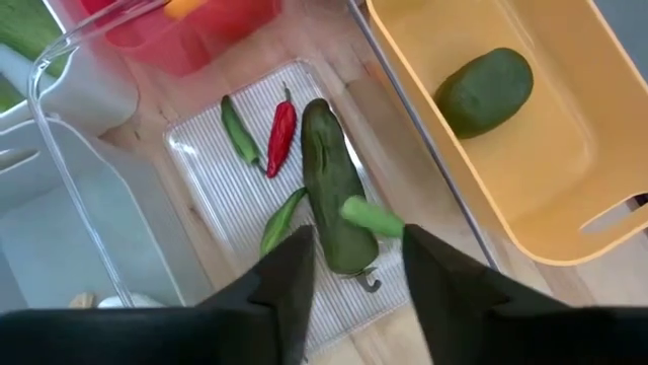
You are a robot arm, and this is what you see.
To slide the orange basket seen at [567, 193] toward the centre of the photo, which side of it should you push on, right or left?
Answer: right
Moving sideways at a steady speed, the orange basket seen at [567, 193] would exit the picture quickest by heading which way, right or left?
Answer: right
